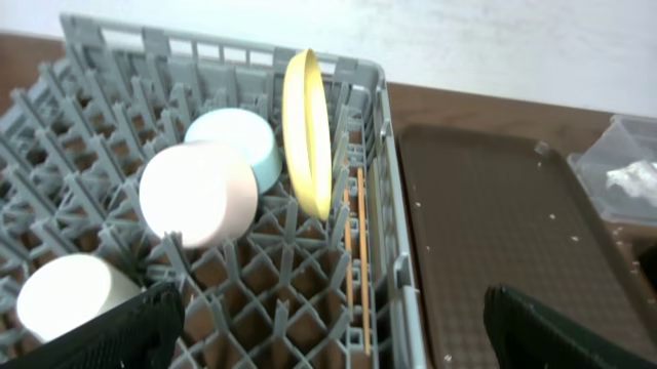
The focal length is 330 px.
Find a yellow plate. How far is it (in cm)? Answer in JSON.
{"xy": [306, 138], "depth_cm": 28.8}
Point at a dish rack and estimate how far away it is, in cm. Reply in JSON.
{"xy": [288, 280], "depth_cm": 36.3}
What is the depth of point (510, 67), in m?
0.642
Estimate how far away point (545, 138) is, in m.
0.624
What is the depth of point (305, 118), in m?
0.289
